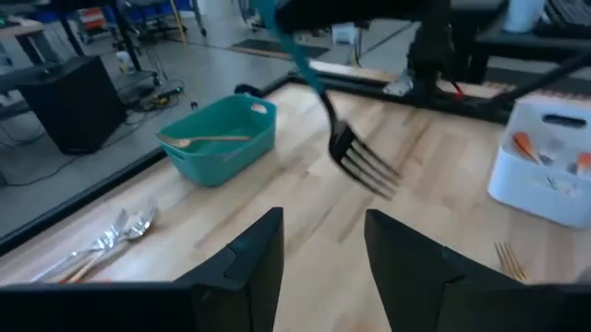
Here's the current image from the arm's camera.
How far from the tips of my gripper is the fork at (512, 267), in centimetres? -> 36.0 centimetres
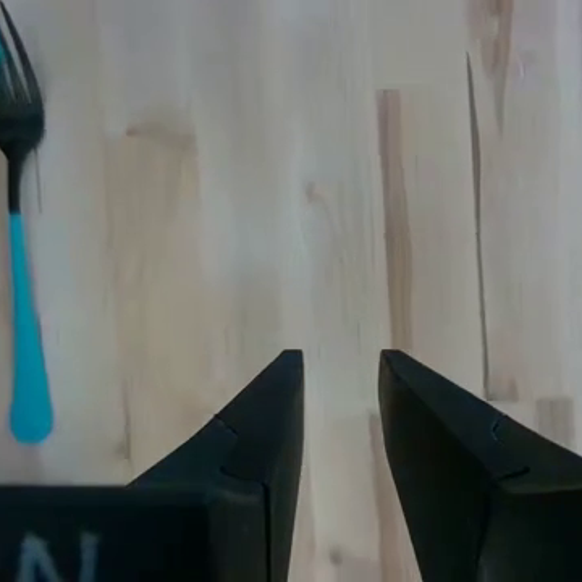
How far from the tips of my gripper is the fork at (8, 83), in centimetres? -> 23.7 centimetres
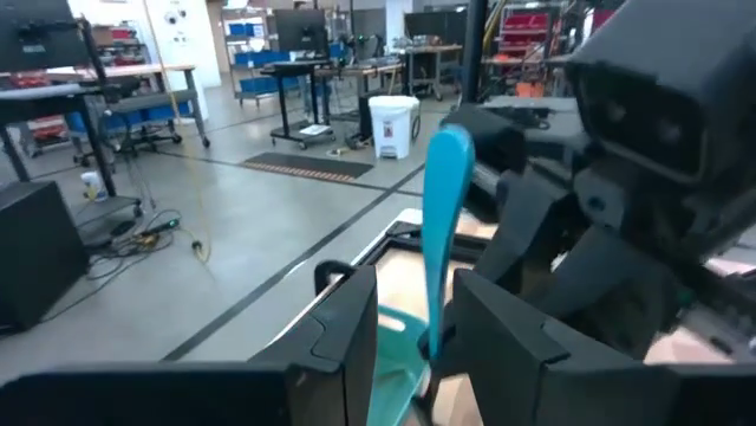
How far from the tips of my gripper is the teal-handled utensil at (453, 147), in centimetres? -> 4.1 centimetres
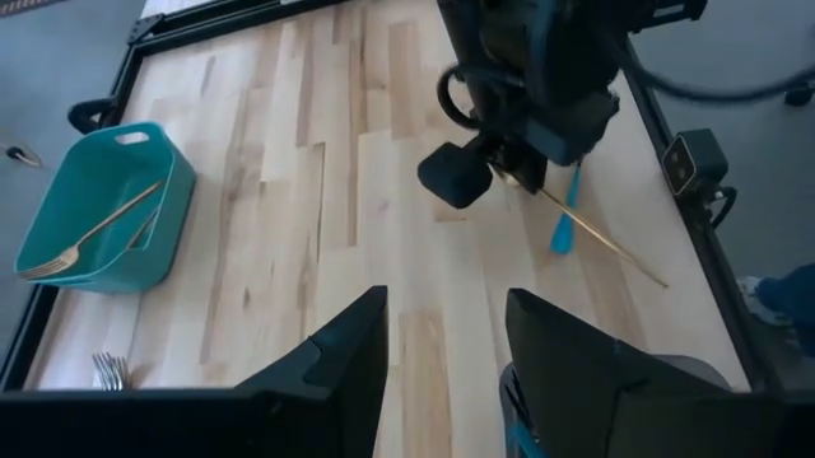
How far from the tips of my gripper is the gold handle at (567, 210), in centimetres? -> 33.2 centimetres
